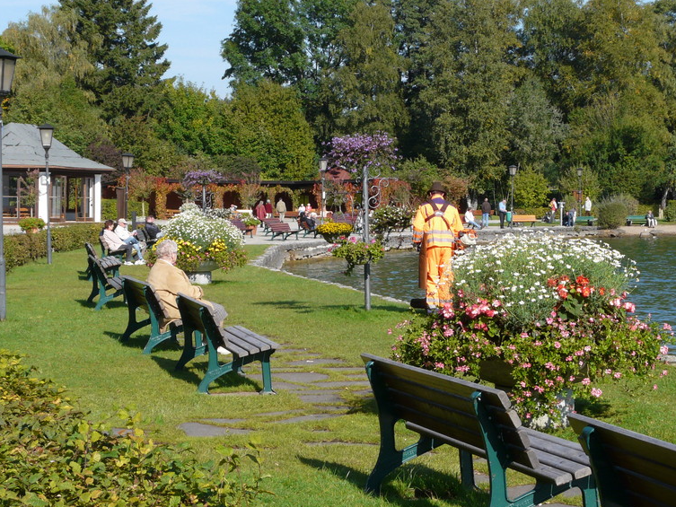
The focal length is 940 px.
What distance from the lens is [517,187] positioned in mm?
59120

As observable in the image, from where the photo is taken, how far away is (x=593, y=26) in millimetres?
60397

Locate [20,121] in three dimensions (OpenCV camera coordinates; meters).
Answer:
(-17.83, -7.42, 53.28)

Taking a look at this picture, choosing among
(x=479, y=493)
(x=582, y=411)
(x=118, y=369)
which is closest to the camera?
(x=479, y=493)

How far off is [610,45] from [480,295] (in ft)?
188

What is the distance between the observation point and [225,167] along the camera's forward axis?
187 ft

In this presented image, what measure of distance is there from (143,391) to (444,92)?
54.7 m

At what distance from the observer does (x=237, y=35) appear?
2943 inches

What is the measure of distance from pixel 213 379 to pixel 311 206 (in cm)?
5219

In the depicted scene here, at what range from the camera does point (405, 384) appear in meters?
5.03

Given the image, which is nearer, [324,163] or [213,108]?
[324,163]

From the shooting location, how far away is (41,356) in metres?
9.89

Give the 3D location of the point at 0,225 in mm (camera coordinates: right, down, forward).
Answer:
(-4756, -395, 13419)

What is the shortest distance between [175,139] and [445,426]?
63165 mm

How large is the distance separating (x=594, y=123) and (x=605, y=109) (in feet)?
3.91

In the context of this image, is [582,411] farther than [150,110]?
No

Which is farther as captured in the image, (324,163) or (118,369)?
(324,163)

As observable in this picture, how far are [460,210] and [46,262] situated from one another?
40.9m

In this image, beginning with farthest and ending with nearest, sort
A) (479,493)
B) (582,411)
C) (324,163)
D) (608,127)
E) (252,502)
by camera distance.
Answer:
(608,127), (324,163), (582,411), (479,493), (252,502)

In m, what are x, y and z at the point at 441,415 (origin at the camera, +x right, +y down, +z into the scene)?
(0.53, 0.83, 4.80)

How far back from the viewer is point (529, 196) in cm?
5879

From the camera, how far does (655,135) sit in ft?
192

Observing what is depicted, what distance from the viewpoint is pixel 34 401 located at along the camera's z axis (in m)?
4.70
